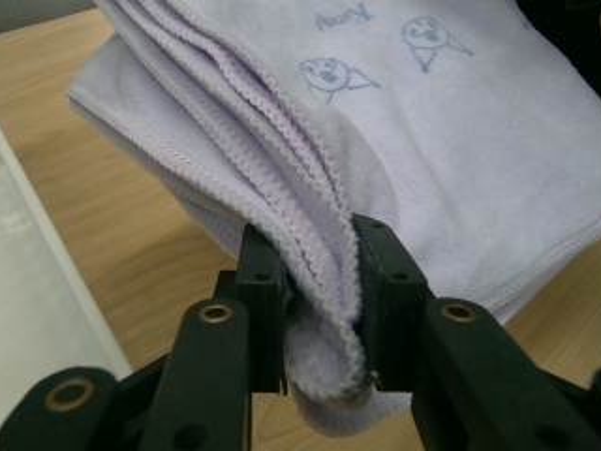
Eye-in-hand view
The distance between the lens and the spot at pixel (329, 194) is 94 millimeters.
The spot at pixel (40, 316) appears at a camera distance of 223 millimeters.
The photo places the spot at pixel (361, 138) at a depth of 123 millimeters.
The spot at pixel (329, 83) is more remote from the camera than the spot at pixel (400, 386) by 53 millimeters.
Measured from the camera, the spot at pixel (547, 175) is 150 millimeters away.
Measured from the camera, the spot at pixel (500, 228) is 130 millimeters away.
